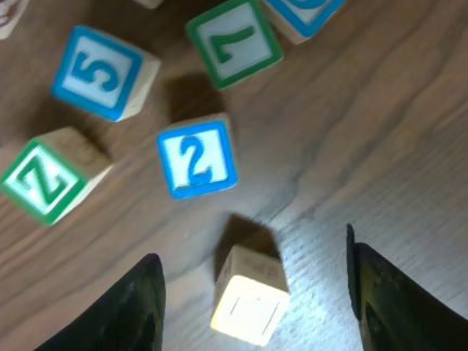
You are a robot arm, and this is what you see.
How far is the cube at (59,169) beyond where the jaws currently end, along the gripper axis in cm? Tell me briefly. About 6.2 cm.
If the gripper moves 8 cm in the direction it points, is it still short of the yellow-edged block at (253,297), or not? No
Is the cube at (59,169) left or right of the robot hand? Tell me briefly. Should be left.
How much should the hand move in the plane perpendicular to the gripper's axis to point right at the yellow-edged block at (253,297) in cm? Answer in a sentence. That's 0.2 cm to the right and 5.9 cm down.
